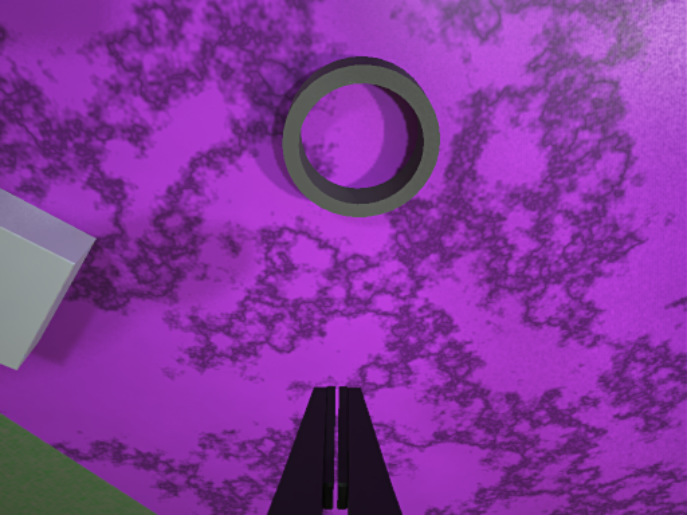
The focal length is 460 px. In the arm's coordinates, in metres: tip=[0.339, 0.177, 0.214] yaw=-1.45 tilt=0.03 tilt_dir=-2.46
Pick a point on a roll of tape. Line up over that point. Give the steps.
Roll of tape: pixel (380, 192)
Where the gripper would land: (336, 132)
Offset right in the image ≈ 0.030 m
Offset up in the image ≈ -0.037 m
Image right, in the arm's axes = (cos(yaw), sin(yaw)) = (cos(-1.45), sin(-1.45)) = (0.121, -0.993)
Image up, in the arm's axes = (-sin(yaw), cos(yaw)) = (0.993, 0.121)
Move = offset right · image right + offset up · image up = 0.030 · (0.121, -0.993) + (-0.037) · (0.993, 0.121) = (-0.033, -0.034) m
New position = tip + move = (0.339, 0.177) + (-0.033, -0.034) = (0.306, 0.143) m
Length of the move = √((-0.033)² + (-0.034)²) = 0.047 m
Lined up before the move (within 0.02 m)? 0.047 ≥ 0.02, so no
